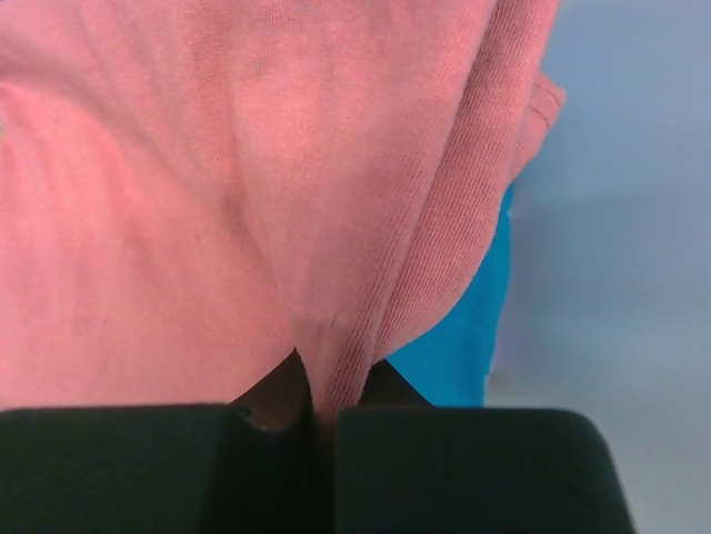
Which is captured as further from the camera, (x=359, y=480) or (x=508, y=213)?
(x=508, y=213)

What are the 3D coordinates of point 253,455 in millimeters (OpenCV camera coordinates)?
(-11, 19, 44)

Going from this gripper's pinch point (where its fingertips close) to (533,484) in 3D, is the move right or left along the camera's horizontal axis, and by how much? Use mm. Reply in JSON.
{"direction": "right", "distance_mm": 17}

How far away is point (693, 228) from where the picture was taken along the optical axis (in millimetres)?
182

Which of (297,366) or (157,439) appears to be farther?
(297,366)

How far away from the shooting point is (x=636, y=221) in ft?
0.675

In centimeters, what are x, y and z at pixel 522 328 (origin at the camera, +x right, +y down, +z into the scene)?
(10.7, 3.8, 28.3)

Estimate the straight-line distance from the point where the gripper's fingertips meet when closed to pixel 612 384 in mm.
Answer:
160

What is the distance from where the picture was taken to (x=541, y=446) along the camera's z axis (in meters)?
0.032

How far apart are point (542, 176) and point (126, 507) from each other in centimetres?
27.0

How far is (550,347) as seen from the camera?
0.262 meters

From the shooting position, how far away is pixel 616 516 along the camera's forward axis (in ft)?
0.096

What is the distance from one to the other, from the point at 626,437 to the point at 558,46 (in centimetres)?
21.1

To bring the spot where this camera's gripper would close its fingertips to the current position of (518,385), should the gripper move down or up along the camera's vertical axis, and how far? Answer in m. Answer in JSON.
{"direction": "down", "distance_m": 0.057}

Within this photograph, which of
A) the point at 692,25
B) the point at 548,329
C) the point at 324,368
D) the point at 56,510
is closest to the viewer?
the point at 56,510

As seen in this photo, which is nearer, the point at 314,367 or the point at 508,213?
the point at 314,367

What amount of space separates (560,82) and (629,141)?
5.8 cm

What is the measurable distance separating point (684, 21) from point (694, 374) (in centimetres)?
14.8

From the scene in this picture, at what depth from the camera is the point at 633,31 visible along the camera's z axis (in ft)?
0.659

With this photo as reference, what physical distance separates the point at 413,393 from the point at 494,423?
0.054m

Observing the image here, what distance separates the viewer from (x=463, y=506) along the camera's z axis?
0.029 metres

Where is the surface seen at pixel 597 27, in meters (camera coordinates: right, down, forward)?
(0.121, -0.122, 0.219)

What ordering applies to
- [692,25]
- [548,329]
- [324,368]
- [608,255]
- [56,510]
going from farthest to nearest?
[548,329] → [608,255] → [692,25] → [324,368] → [56,510]

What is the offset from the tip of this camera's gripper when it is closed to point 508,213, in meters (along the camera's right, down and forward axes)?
(0.100, -0.055, 0.127)

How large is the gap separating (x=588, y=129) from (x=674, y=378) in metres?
0.128

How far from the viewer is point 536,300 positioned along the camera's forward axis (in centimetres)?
27.1

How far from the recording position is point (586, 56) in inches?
8.91
